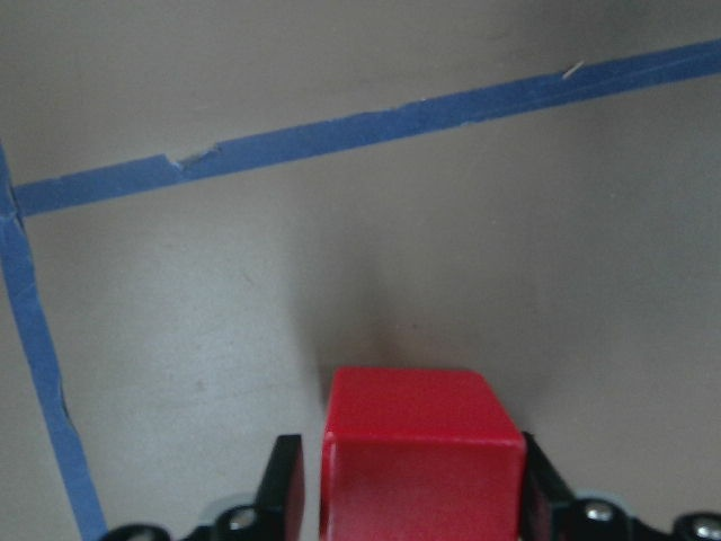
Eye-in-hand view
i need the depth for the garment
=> not in this picture
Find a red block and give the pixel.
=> x=423, y=446
